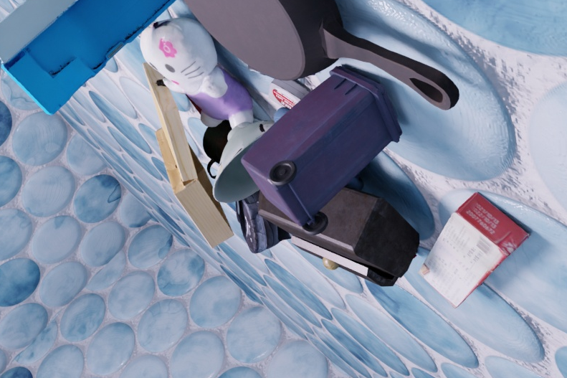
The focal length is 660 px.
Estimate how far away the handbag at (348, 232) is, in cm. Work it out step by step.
Edge pixels: (259, 193), (411, 264)
Physical span ≈ 23.6 cm
Span in pixels = √((411 - 259)² + (264 - 193)²) = 168 px
Distance from the camera = focal length · physical span / span in pixels = 660 · 23.6 / 168 = 92.7 cm
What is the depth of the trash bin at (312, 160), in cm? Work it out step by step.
Edge pixels: (376, 82), (272, 205)
Physical span ≈ 17.4 cm
Span in pixels = √((376 - 272)² + (205 - 82)²) = 161 px
Distance from the camera = focal length · physical span / span in pixels = 660 · 17.4 / 161 = 71.3 cm
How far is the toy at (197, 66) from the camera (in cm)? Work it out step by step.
Edge pixels: (155, 22), (237, 125)
Physical span ≈ 19.4 cm
Span in pixels = √((237 - 155)² + (125 - 22)²) = 132 px
Distance from the camera = focal length · physical span / span in pixels = 660 · 19.4 / 132 = 97.0 cm
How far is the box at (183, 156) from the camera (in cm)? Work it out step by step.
Edge pixels: (144, 63), (224, 242)
Physical span ≈ 32.8 cm
Span in pixels = √((224 - 144)² + (242 - 63)²) = 196 px
Distance from the camera = focal length · physical span / span in pixels = 660 · 32.8 / 196 = 110.4 cm
